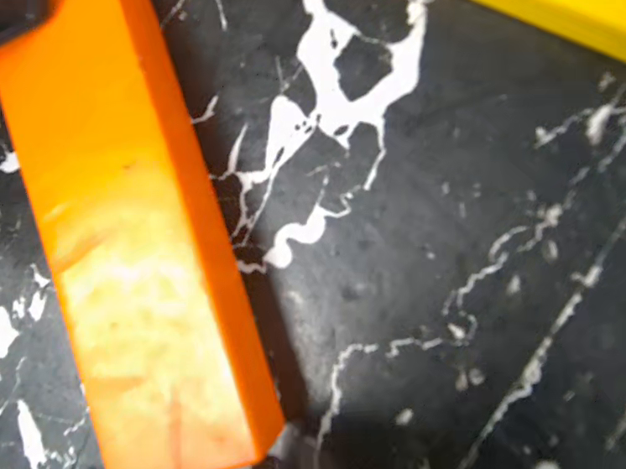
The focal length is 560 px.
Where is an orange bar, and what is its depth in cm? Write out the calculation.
Position in the image: (183, 403)
Endpoints: (40, 233), (210, 184)
Size in pixels = √((210 − 40)² + (233 − 184)²) = 177 px
Physical size ≈ 3.1 cm
Depth = focal length × physical size / size in pixels = 560 × 3.1 / 177 = 9.8 cm
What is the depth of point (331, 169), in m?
0.100
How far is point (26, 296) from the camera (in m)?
0.117
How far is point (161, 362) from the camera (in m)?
0.092
